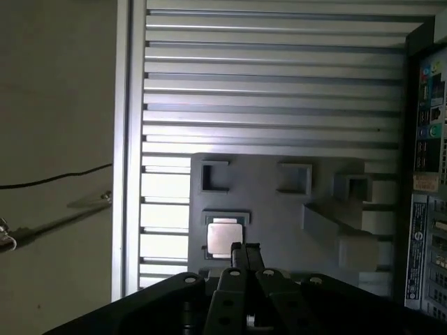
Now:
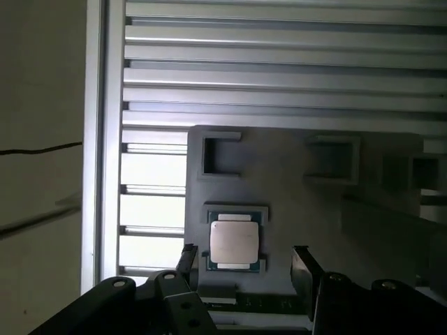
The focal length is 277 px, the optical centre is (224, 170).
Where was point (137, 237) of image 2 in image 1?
[153, 235]
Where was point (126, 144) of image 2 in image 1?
[145, 166]
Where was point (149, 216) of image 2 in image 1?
[162, 220]
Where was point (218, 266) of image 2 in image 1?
[213, 256]
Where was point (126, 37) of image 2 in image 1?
[145, 87]
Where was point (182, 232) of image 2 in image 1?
[187, 231]
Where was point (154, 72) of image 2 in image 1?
[165, 113]
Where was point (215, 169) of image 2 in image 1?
[211, 186]
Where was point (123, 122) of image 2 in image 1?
[143, 150]
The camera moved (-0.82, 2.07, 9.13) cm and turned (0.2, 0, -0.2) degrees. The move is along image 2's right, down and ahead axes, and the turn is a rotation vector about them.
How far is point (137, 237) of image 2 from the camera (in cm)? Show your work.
Match in image 1: (153, 235)
Lens distortion: small
Corrected for the turn = (153, 235) rotated by (-0.2, 0, 0.2) degrees = (153, 236)
Shift in x = 153 - 137 = 16 px
Pixels from centre = 153 - 224 = -71 px
Depth = (focal length * move right - pixels from centre * move ahead) / shift = (277 * (-0.82) - (-71) * 9.13) / 16 = (-227.14 - (-648.23)) / 16 = 421.09 / 16 = 26.3 cm
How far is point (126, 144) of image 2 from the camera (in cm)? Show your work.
Match in image 1: (145, 166)
Lens distortion: small
Corrected for the turn = (145, 166) rotated by (-0.2, 0, 0.2) degrees = (145, 167)
Shift in y = 167 - 144 = 23 px
Pixels from centre = 167 - 170 = -3 px
Depth = (focal length * move down - pixels from centre * move ahead) / shift = (277 * 2.07 - (-3) * 9.13) / 23 = (573.39 - (-27.39)) / 23 = 600.78 / 23 = 26.1 cm
